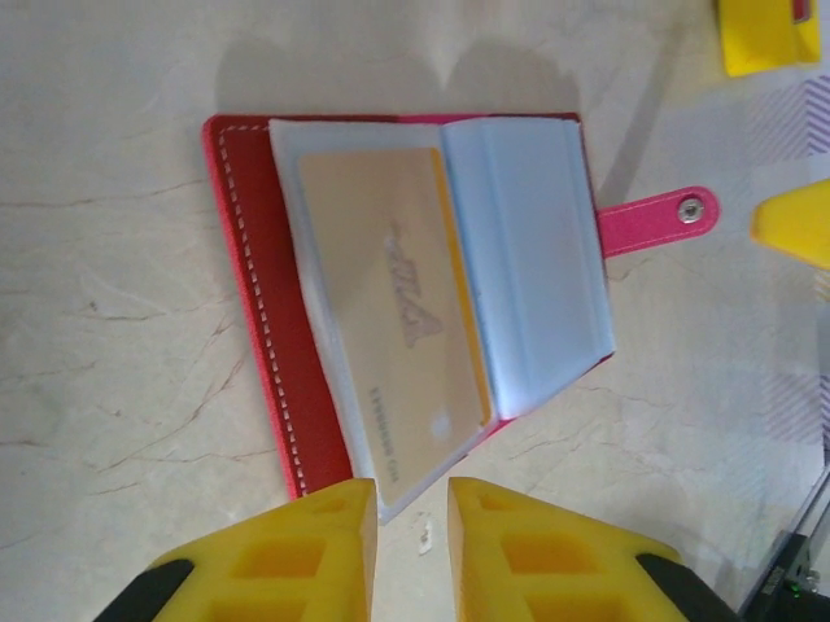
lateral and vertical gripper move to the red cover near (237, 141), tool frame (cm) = 3.8 to the left, 5.7 up
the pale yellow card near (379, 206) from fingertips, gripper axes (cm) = 0.8 to the left, 4.0 up, 6.0 forward
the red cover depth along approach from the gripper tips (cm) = 4.8
